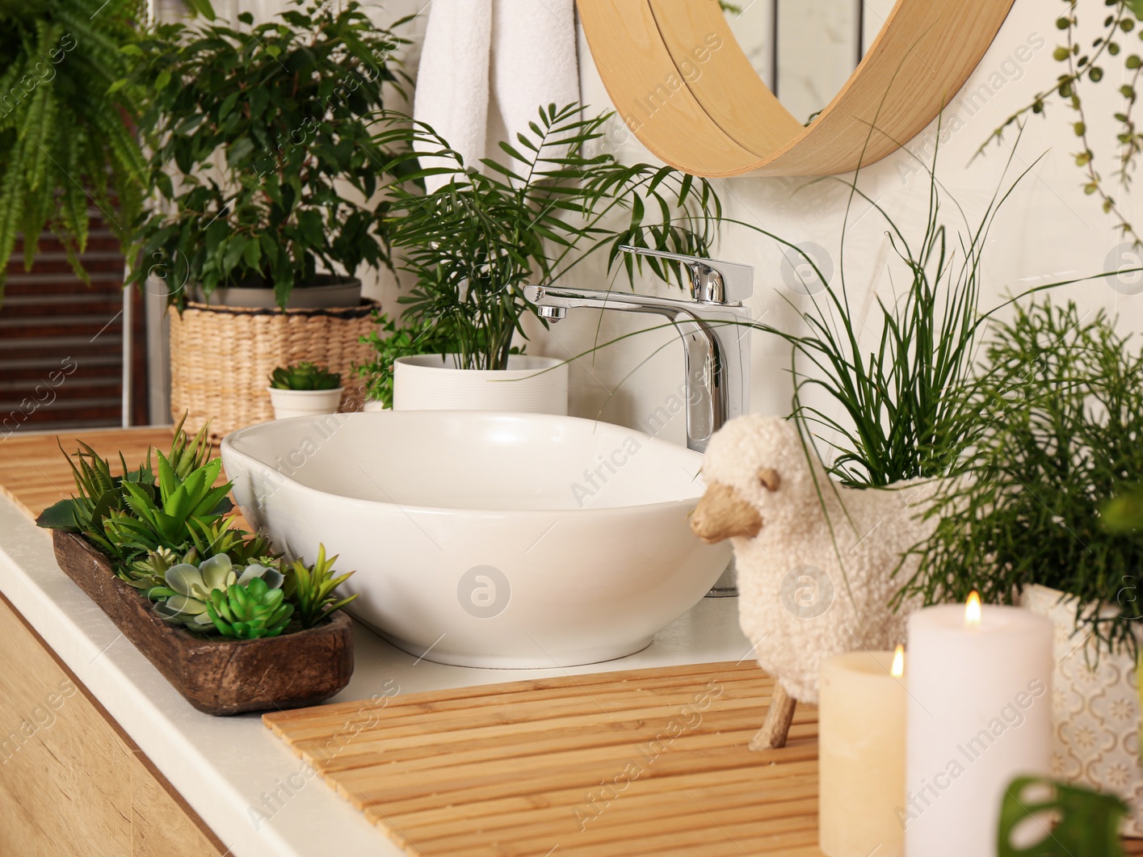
> Is the white ceramic planter seen at (1094, 711) set back farther from the camera than the white vessel sink seen at (485, 527)? (yes/no)
No.
> i need the depth for the wicker basket seen at (252, 354)
6.9 ft.
> the depth at the wooden tray seen at (217, 659)?
3.9 ft.
